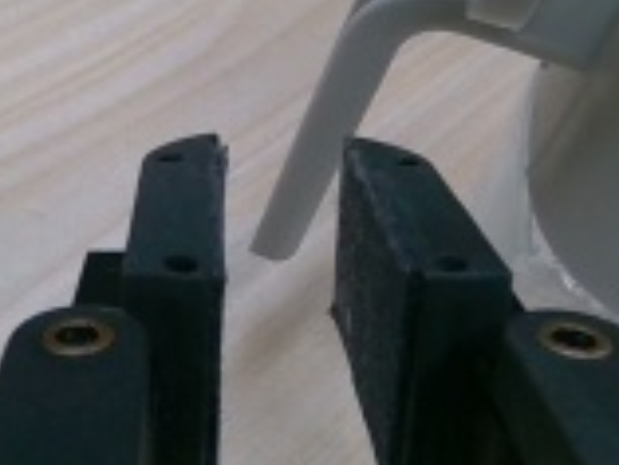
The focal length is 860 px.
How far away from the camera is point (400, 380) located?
8.5cm

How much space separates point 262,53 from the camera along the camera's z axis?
0.794 feet

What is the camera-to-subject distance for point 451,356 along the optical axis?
0.275 feet

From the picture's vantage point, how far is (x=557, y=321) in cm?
8.1

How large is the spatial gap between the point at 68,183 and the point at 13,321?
4.0 cm

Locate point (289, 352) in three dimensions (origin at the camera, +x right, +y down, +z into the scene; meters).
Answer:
(-0.005, 0.025, 0.183)

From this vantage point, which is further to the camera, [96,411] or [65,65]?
[65,65]

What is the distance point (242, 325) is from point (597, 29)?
100 mm

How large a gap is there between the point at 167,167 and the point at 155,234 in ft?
0.056

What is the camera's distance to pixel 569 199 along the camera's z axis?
0.392 feet

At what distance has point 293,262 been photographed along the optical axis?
0.198 meters

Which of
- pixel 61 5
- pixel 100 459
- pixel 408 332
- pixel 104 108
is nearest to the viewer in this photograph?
pixel 100 459

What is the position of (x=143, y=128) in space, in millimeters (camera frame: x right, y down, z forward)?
(-42, -27, 214)

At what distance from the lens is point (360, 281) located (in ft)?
0.328

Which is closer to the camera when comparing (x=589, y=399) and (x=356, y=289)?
(x=589, y=399)

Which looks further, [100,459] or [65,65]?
[65,65]

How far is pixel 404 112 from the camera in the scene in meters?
0.239

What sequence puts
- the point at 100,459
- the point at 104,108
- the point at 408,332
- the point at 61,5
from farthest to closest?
the point at 61,5 → the point at 104,108 → the point at 408,332 → the point at 100,459

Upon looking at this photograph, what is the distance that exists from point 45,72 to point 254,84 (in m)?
0.056

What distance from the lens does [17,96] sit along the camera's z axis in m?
0.211

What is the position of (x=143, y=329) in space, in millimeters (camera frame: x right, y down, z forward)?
(-16, 9, 80)
